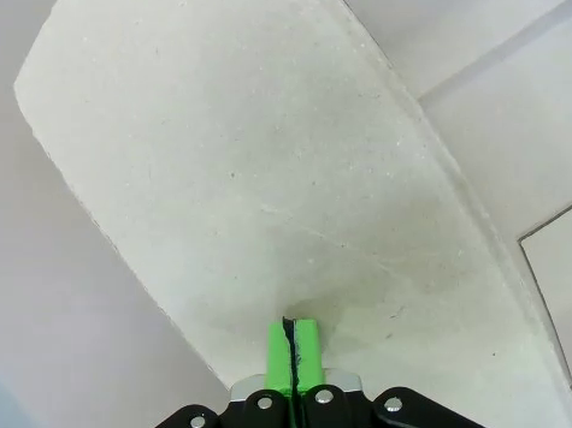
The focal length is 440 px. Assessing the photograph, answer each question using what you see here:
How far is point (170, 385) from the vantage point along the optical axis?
304 mm

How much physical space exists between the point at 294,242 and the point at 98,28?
0.356 feet

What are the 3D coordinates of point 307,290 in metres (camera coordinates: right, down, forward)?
(0.008, 0.027, 0.152)

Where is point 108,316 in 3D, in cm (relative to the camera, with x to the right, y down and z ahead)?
(-12.9, 7.5, 29.5)

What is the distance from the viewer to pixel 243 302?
16.3 cm

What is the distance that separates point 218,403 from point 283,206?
21.6cm

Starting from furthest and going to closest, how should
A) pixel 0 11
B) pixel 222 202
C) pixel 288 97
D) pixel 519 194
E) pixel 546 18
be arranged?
pixel 0 11
pixel 519 194
pixel 546 18
pixel 222 202
pixel 288 97

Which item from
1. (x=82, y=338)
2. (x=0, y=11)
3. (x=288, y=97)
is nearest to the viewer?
(x=288, y=97)

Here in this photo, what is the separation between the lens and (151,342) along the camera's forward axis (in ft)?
0.961

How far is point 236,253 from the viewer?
15.7 centimetres

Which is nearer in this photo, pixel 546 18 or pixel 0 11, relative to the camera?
pixel 546 18

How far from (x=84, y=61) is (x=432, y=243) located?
144 mm

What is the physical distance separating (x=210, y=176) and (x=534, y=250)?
18.0 cm

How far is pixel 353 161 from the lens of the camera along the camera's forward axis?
0.430ft

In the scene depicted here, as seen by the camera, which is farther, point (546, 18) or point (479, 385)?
point (546, 18)

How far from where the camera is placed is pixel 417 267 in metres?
0.136

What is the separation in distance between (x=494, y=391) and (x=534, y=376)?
0.053ft

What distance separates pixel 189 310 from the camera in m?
0.173

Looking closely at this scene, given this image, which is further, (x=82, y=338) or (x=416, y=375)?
(x=82, y=338)

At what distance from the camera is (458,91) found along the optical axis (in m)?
0.200

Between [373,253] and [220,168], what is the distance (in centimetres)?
5.8

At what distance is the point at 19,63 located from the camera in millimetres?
244

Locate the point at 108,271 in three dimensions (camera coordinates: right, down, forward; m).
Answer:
(-0.121, 0.039, 0.281)
